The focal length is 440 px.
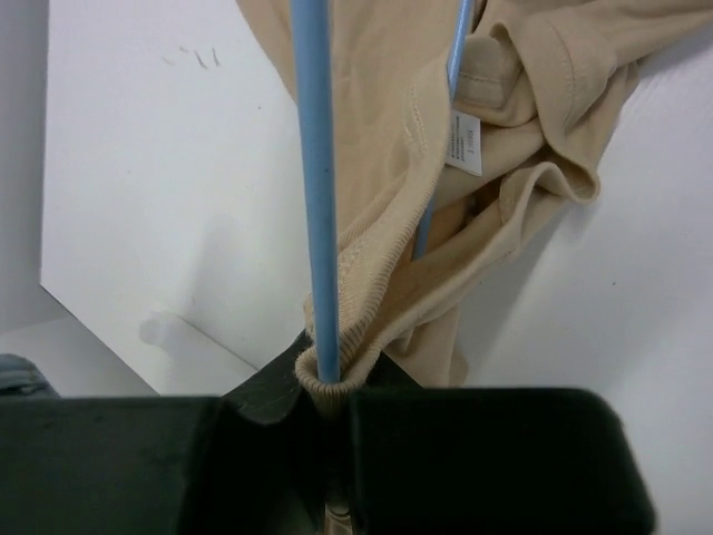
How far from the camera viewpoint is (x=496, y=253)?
15.2 cm

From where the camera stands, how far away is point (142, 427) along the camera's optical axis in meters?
0.032

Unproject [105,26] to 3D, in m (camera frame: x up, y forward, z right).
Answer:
(0.216, 0.386, -0.228)

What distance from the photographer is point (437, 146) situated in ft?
0.432

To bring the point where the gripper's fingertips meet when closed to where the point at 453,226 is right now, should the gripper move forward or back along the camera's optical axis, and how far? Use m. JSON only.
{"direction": "forward", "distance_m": 0.029}

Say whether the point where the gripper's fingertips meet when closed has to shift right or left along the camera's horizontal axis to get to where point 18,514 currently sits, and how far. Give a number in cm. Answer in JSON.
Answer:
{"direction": "left", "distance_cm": 1.6}

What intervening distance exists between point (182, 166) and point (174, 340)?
0.539ft

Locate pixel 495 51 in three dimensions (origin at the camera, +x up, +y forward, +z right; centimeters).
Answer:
(8.7, 17.5, 5.4)

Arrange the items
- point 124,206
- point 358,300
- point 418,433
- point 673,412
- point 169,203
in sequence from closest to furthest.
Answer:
point 418,433
point 358,300
point 673,412
point 169,203
point 124,206

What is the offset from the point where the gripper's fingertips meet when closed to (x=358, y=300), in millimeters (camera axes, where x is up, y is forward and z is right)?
(11, -47, 6)

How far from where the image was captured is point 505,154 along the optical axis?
18.0 centimetres

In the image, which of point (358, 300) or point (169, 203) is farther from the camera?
point (169, 203)

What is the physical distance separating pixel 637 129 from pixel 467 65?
0.105 metres

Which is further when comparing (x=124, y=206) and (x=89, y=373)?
(x=89, y=373)

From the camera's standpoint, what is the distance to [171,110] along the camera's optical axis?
370mm

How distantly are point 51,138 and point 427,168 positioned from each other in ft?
1.655

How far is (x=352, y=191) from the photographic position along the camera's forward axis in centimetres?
23.4

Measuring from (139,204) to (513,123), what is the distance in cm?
36.5

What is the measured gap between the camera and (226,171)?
355mm

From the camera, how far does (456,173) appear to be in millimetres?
170

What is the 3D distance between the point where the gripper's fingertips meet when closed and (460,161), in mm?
78

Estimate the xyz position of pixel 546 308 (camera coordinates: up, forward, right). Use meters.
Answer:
(-0.024, 0.255, 0.109)

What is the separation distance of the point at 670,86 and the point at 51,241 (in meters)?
0.609

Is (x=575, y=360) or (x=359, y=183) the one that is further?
(x=575, y=360)

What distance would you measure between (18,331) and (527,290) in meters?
0.672

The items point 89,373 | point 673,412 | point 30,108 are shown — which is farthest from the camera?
point 89,373

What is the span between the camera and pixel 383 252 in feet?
0.357
